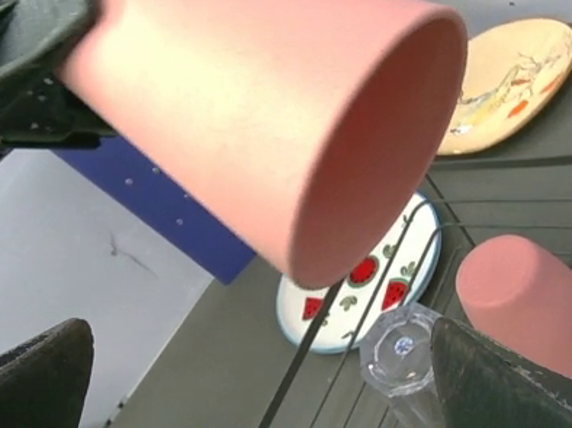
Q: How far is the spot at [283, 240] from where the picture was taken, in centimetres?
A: 14.4
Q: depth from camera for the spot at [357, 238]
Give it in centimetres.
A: 19.1
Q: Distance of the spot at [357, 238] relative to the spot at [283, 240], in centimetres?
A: 5.3
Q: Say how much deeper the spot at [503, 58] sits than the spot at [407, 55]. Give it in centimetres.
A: 50.3
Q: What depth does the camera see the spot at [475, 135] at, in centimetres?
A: 61.6
